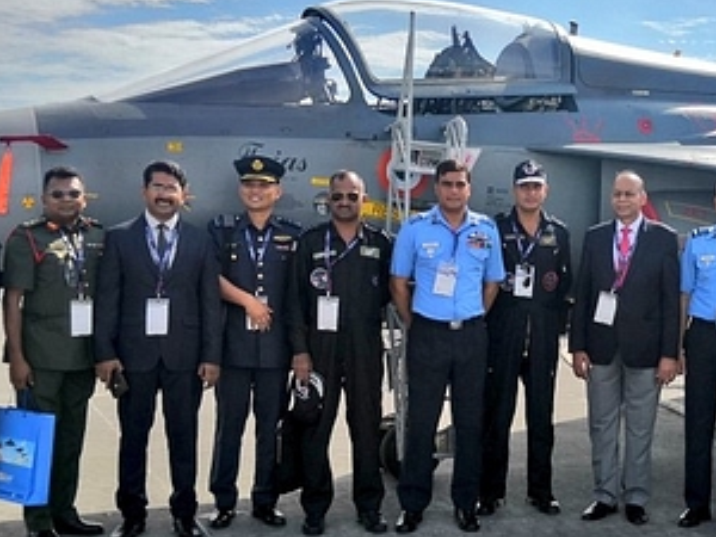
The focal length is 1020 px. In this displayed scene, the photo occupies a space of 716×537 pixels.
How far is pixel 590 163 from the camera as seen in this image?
757cm

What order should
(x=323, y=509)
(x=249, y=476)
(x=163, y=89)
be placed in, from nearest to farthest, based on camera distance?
(x=323, y=509), (x=249, y=476), (x=163, y=89)

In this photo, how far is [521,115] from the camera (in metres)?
7.82

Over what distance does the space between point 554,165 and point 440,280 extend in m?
2.79

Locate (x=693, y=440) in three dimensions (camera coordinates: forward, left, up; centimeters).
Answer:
(517, -176, -91)

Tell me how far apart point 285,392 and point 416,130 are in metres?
2.96

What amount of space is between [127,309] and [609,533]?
264 centimetres

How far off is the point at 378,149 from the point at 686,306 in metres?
2.85

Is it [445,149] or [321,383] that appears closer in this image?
[321,383]

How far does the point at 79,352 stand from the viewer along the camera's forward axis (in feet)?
16.8

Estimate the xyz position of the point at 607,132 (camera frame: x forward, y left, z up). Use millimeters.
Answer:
(7919, -1976, 1083)

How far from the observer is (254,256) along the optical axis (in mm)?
5219

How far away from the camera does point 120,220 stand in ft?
23.4

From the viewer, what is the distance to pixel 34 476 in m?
4.79

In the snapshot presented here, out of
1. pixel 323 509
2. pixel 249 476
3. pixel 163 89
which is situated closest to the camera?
pixel 323 509

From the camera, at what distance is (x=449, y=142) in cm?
707

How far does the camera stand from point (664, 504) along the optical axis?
554 cm

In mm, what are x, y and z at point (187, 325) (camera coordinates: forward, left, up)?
(5099, 815, -280)

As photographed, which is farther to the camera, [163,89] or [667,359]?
[163,89]

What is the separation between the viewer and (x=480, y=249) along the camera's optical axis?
205 inches

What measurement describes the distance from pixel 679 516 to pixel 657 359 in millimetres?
874

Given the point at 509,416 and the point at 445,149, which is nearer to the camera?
the point at 509,416

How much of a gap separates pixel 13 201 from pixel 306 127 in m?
2.01
